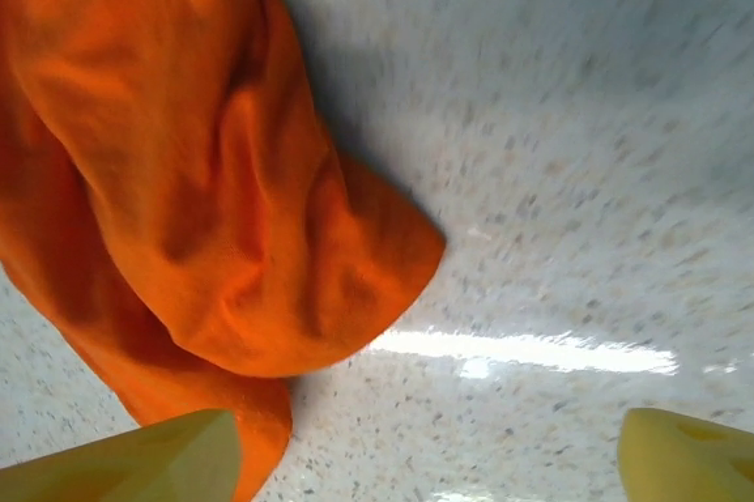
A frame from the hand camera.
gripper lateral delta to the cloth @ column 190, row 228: left 7.0 cm
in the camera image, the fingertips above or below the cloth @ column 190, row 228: below
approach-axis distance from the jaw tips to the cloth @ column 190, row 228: 7.0 cm
